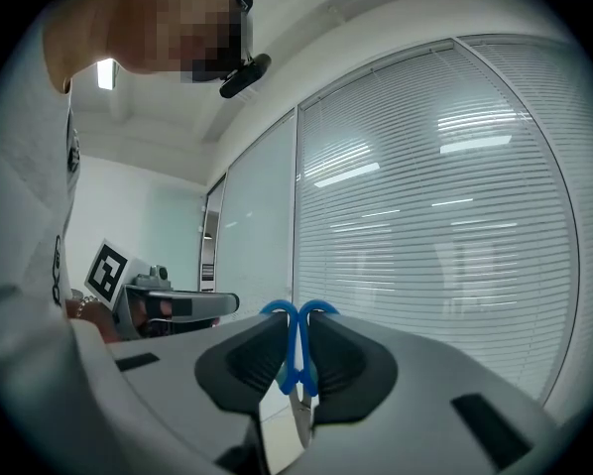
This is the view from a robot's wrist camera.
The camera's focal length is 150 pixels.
So is the spot at pixel (410, 144) further from the camera than 90 cm, would you say? Return a boolean.
false
Between the spot at pixel (326, 212) and the spot at pixel (232, 154), which is further from where the shot was taken? Use a full sentence.
Between the spot at pixel (232, 154) and the spot at pixel (326, 212), the greater distance from the camera belongs to the spot at pixel (232, 154).
How far away does the spot at pixel (376, 255) sit from the point where this was shot? Use a full sentence.
Along the camera's viewing axis, the spot at pixel (376, 255) is 46.5 cm out.
